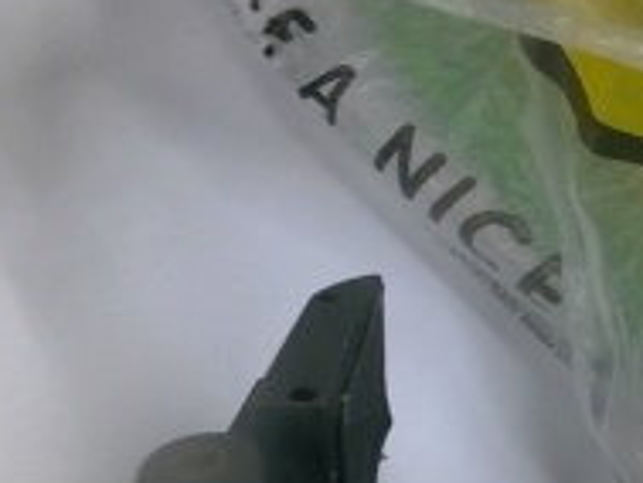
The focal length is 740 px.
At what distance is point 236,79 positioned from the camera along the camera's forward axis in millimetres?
202

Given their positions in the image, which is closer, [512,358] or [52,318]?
[512,358]

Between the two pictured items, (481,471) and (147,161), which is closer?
(481,471)

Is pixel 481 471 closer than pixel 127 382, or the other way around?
pixel 481 471

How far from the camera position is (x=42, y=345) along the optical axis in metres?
0.180

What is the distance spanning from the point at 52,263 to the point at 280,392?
5.11 inches

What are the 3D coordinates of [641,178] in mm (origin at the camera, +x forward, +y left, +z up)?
(126, -57, 12)

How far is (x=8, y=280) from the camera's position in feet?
0.625

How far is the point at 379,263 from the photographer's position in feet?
0.548

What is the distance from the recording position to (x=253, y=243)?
7.03 inches

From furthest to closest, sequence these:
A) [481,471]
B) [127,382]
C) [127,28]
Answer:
1. [127,28]
2. [127,382]
3. [481,471]

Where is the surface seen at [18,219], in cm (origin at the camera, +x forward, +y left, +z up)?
(19.8, 7.2, 0.5)

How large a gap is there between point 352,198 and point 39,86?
0.096 meters

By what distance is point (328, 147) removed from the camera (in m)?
0.185

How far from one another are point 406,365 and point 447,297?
0.69 inches

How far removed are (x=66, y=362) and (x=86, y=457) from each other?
0.023 metres

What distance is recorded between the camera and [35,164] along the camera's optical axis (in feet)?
0.673

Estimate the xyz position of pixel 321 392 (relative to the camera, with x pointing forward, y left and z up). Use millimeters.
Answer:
(74, 0, -15)

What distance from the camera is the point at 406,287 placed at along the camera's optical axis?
0.534ft

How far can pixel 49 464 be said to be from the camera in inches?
6.53

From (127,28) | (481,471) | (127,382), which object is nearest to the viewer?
(481,471)

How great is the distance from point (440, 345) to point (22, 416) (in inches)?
3.64

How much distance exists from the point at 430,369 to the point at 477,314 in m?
0.016
